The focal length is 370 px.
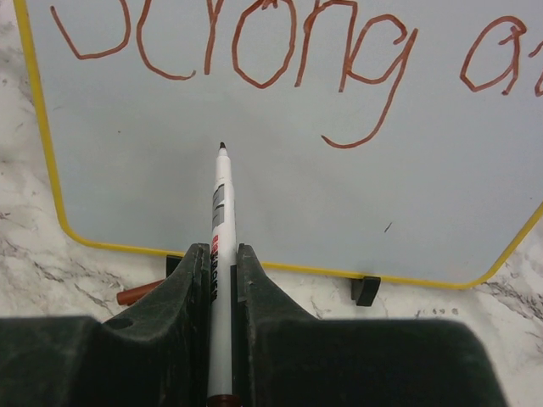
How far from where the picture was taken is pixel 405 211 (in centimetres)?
27.2

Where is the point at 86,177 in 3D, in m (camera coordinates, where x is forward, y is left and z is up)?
(0.246, 0.129, 0.018)

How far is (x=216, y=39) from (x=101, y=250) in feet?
0.677

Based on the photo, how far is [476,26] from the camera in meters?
0.202

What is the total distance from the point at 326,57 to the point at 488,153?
12.4 centimetres

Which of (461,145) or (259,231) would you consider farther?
(259,231)

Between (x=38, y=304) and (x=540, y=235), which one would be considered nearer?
(x=38, y=304)

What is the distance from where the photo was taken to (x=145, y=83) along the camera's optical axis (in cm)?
21.2

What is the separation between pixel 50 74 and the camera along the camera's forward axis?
0.672 feet

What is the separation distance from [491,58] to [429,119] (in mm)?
43

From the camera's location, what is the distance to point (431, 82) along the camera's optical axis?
0.219 meters

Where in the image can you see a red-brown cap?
[139,293]

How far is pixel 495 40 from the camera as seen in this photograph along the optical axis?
207 millimetres

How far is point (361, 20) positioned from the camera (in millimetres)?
199

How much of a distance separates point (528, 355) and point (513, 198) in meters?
0.166

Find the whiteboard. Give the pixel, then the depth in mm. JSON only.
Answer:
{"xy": [386, 195], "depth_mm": 263}

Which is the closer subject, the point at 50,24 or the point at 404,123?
the point at 50,24

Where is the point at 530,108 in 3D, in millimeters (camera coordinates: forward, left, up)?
(229, -152, 56)

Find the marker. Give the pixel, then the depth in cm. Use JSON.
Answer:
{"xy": [221, 204], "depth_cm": 15.7}

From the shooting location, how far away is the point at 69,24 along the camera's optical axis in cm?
19.2
